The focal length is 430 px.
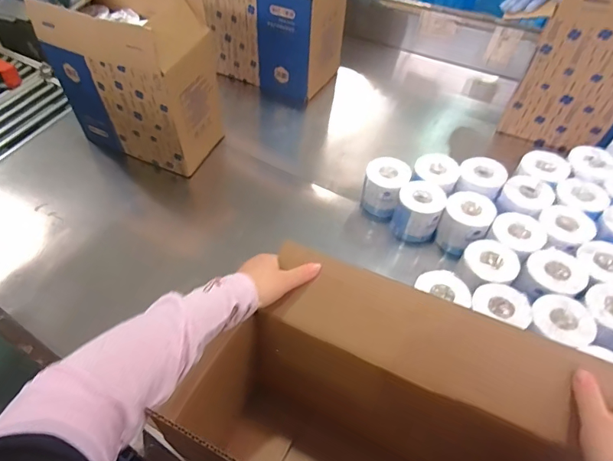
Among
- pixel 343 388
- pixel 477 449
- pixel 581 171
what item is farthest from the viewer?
pixel 581 171

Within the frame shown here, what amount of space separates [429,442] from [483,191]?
23.23 inches

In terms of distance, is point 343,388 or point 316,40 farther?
point 316,40

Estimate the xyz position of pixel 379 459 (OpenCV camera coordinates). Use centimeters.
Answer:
(12.0, 39.4, 76.2)

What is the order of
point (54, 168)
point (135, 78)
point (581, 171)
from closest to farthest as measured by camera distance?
point (135, 78), point (581, 171), point (54, 168)

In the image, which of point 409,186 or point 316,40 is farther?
point 316,40

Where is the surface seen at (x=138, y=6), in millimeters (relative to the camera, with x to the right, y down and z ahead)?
(-467, -617, 1138)

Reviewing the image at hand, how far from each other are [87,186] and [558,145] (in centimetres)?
137.3

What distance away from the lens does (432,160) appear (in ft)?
3.58

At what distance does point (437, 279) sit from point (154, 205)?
2.854ft

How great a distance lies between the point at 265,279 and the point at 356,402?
1.264ft

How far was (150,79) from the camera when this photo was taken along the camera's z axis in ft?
3.13

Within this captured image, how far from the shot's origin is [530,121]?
1304 mm

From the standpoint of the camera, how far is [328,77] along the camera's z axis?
150.2 cm

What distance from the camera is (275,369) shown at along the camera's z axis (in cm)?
81.5

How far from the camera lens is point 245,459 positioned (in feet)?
2.53

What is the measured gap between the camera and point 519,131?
1345mm

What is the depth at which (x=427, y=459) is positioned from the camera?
74.4 cm

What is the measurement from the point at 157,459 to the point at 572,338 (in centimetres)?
72.9

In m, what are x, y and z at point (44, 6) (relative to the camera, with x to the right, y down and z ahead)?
(-0.626, -0.534, 0.949)

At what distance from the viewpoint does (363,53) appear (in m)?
1.84

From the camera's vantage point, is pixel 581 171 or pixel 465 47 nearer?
pixel 581 171

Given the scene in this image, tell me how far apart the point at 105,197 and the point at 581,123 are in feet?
4.41
